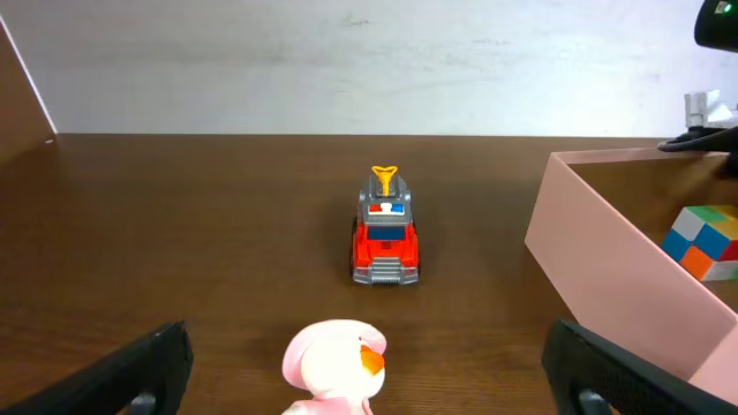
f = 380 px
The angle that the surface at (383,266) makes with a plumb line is 25°.
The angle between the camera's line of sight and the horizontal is 34°.
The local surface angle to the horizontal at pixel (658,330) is 87°.
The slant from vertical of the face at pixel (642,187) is 2°.
